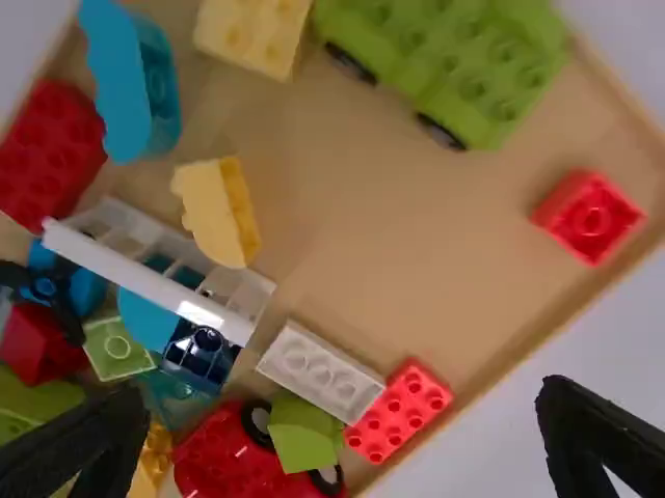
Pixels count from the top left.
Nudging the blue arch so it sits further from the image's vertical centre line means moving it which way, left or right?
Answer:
left
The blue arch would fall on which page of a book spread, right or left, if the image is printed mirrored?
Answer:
right
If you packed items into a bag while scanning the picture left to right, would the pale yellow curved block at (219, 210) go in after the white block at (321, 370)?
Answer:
no
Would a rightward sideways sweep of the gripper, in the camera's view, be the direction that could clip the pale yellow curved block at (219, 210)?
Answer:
no
